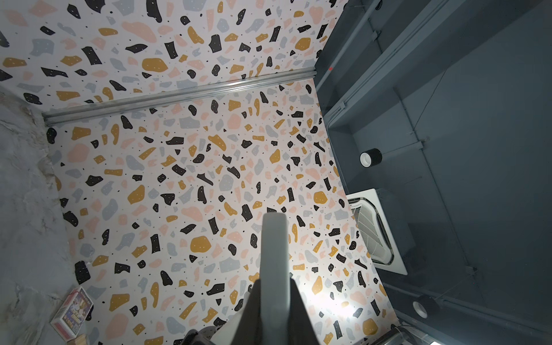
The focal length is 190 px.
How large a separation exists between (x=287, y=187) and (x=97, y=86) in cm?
67.4

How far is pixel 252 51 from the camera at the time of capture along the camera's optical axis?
0.655 m

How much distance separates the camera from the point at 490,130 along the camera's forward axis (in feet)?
5.952

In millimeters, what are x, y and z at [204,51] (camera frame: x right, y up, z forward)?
(-205, 368, 585)

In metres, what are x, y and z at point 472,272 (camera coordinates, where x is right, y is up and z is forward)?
(2.326, -0.981, 2.243)

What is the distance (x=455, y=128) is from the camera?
6.674ft

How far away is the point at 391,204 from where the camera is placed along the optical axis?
7.540 ft

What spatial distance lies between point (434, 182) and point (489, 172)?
19.23 inches

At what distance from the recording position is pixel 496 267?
6.715ft

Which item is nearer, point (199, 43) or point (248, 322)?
point (248, 322)

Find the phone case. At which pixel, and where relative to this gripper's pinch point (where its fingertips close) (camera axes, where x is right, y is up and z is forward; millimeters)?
(273, 253), offset (1, 27, -25)

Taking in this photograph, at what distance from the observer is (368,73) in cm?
226.1

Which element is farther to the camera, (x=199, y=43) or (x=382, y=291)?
(x=382, y=291)

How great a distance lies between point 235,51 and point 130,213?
1.939 feet

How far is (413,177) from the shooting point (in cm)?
255.4

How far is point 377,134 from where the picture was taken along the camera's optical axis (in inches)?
112.28

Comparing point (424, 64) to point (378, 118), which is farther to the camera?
point (378, 118)

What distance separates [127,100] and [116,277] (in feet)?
1.713
